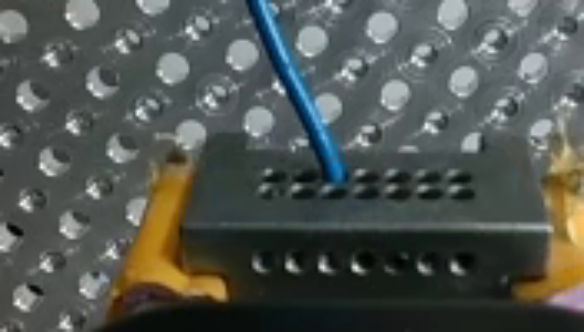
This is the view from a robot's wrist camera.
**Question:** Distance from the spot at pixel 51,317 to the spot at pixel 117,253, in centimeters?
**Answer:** 3.1 centimeters.

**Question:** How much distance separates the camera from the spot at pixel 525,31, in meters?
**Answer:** 0.302 meters.

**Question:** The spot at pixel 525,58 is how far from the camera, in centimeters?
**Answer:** 30.4 centimeters.

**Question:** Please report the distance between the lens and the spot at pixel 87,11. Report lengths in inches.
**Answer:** 12.2 inches.

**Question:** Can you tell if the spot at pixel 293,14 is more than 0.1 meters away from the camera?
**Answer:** Yep.

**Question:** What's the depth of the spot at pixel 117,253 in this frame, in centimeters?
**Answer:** 33.6 centimeters.

